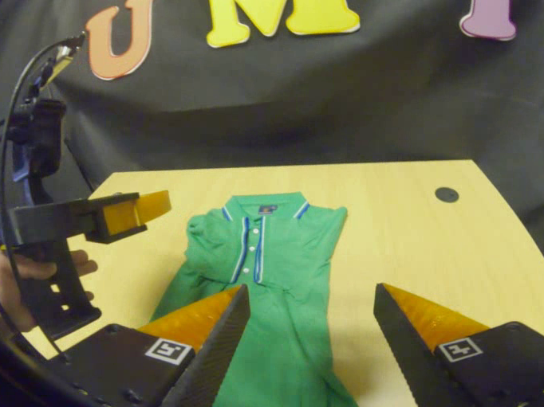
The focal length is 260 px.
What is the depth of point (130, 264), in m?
0.37
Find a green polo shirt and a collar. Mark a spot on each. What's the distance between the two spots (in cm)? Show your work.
Green polo shirt: pixel (264, 238), depth: about 42.6 cm
Collar: pixel (289, 202), depth: about 51.1 cm
Offset across the image: about 7.3 cm
Depth offset = 51.1 - 42.6 = 8.5 cm
Total distance = sqrt(offset across the image^2 + depth offset^2) = sqrt(7.3^2 + 8.5^2) = 11.2 cm
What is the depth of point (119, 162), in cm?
73.7
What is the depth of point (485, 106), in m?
0.49
